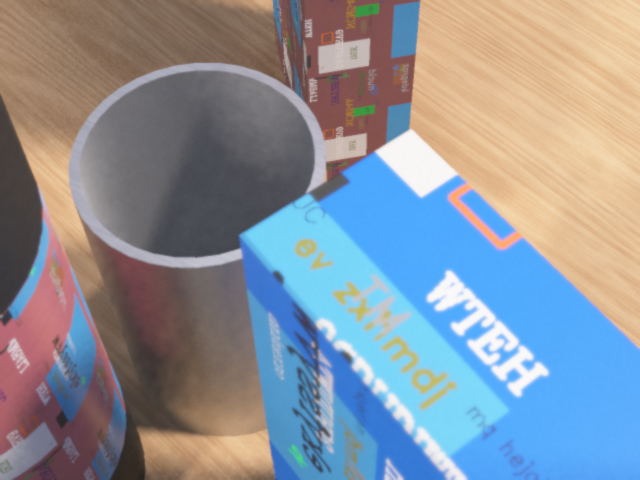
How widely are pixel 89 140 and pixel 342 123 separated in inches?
4.79

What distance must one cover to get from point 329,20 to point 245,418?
0.450 feet

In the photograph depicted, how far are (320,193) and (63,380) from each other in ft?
0.34

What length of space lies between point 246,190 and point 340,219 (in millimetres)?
170

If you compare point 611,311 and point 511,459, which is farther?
point 611,311

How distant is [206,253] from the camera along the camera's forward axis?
15.51 inches

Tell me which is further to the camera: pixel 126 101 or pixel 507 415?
pixel 126 101

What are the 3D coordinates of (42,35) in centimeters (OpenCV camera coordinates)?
(-12.6, -9.3, 47.7)

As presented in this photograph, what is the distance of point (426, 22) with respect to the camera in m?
0.48

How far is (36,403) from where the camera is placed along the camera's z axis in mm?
256

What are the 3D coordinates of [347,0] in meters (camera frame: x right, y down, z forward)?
(0.009, -0.078, 0.344)

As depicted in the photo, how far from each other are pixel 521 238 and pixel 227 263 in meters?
0.10

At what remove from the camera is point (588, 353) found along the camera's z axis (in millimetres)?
178

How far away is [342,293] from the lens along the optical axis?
0.18 m

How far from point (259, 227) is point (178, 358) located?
5.41 inches

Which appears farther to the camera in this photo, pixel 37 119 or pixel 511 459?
pixel 37 119

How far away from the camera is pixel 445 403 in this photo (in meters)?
0.17

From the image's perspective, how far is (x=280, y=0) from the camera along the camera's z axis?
41.6 cm

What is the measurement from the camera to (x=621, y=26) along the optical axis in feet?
1.55

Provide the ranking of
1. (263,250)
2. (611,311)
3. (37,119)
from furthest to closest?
(37,119) → (611,311) → (263,250)

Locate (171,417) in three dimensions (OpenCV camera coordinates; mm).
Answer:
(-52, 62, 370)

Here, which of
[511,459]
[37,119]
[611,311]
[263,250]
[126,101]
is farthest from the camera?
[37,119]

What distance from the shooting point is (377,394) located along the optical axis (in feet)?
0.57
